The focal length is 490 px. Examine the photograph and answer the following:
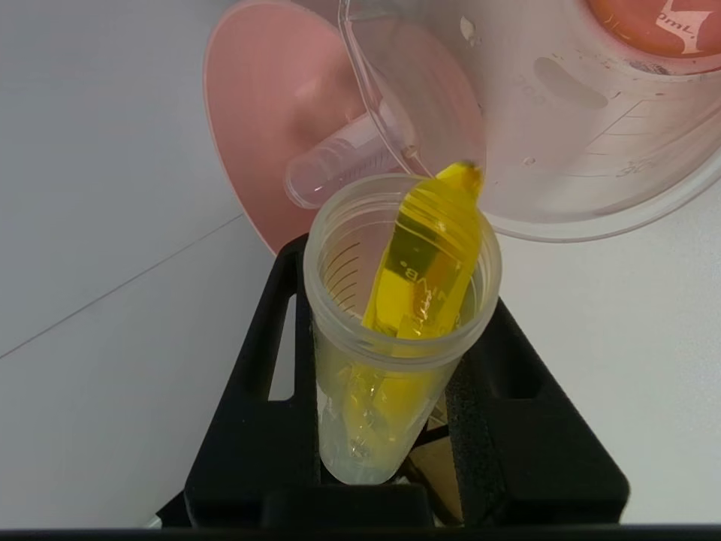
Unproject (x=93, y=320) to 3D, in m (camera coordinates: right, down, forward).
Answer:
(-0.211, 0.040, 0.371)

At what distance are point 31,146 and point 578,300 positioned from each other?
29.8cm

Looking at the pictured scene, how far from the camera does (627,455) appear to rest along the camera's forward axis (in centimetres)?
28.4

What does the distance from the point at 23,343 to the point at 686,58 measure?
40.5 cm

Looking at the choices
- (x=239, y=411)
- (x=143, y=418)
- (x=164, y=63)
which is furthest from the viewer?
(x=143, y=418)

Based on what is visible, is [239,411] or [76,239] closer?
[239,411]

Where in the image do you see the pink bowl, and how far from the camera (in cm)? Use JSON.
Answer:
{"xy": [278, 113], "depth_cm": 26.2}

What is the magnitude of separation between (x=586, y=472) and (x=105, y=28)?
28.2cm

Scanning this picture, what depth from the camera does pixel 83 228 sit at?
0.312m

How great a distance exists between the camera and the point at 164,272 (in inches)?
15.84

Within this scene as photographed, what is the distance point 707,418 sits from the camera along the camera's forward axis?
23.2 centimetres

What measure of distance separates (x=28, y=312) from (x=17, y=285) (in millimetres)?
29

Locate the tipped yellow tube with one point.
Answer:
[402, 316]

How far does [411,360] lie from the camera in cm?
8.6

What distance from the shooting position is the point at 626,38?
0.165 m

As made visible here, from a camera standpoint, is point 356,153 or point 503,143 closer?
point 503,143

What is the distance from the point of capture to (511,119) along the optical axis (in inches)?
8.60

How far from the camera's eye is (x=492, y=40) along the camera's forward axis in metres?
0.204

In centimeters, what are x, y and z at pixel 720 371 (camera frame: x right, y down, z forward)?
(15.4, 4.3, 21.5)

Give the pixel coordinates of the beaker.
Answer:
(609, 150)
